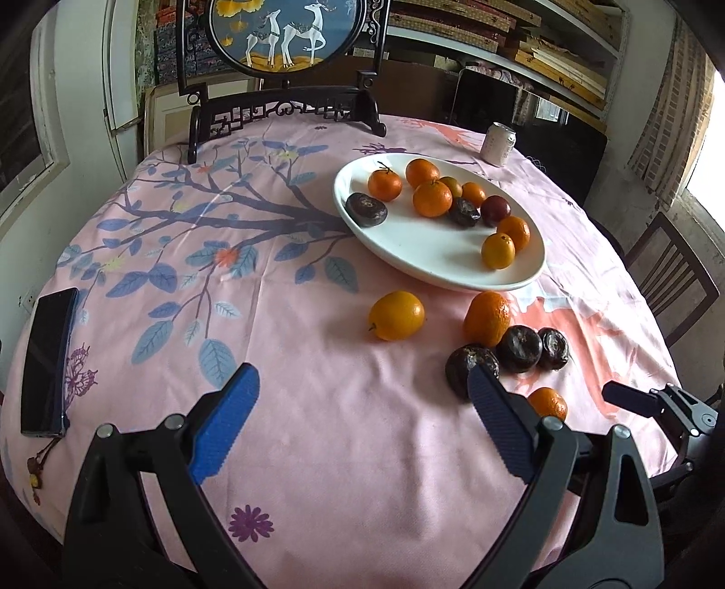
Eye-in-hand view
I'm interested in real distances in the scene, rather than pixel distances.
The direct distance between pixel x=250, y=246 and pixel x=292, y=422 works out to 17cm.
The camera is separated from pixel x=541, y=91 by 96cm.
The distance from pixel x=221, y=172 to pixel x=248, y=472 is 39cm.
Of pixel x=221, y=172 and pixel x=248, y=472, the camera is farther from pixel x=221, y=172.
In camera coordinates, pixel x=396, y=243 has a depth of 27cm.
